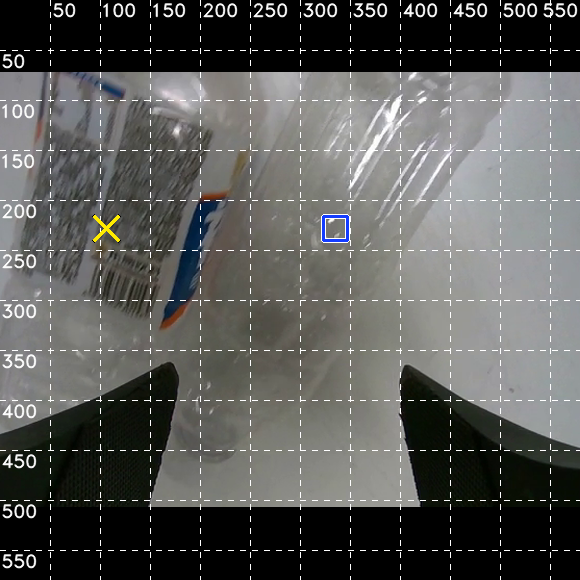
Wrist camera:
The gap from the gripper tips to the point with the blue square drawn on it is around 7.9 cm.
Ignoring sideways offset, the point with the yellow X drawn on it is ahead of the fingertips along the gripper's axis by 2.4 cm.
